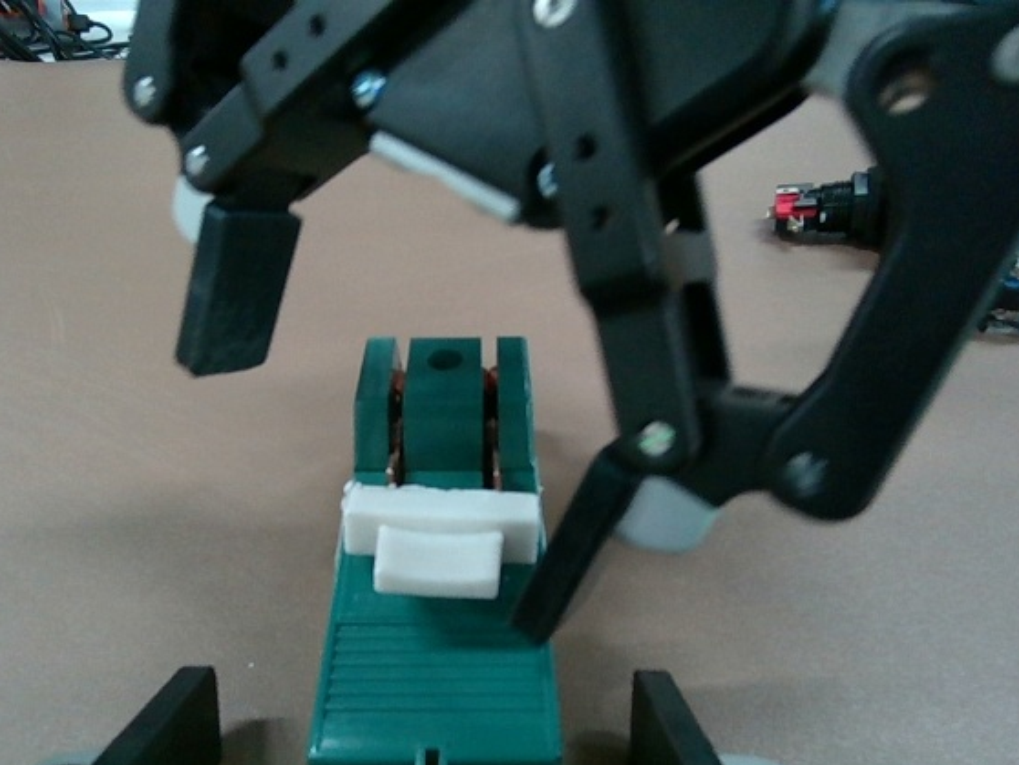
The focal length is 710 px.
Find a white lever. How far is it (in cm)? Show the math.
Location: (435, 543)
Opposite edges: (375, 559), (499, 568)
Apparent size = √((499 − 375)² + (568 − 559)²) = 124 px
Actual size ≈ 2.3 cm
Distance from the camera = focal length × actual size ÷ apparent size = 710 × 2.3 ÷ 124 = 13.2 cm
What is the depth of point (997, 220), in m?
0.08
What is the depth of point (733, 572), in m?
0.18
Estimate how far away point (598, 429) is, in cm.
22.7
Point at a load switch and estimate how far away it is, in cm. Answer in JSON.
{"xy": [435, 630], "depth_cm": 13.3}
